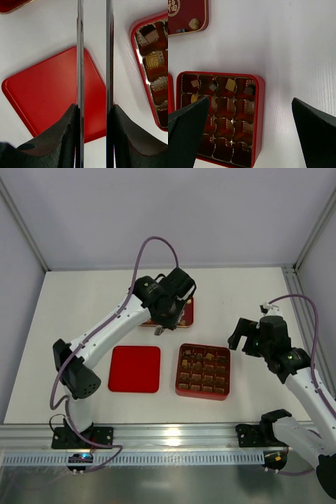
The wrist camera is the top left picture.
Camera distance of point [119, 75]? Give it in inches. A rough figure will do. Its depth is about 14 inches.
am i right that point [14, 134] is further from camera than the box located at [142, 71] yes
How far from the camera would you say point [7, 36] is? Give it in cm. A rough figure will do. Point [7, 36] sits about 36 centimeters away.
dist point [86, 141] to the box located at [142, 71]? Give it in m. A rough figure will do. Roughly 0.20 meters in a straight line.
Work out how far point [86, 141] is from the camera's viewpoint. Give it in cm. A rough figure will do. I'd say 41 centimeters.
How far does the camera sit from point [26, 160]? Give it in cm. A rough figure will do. It's about 4 centimeters away.
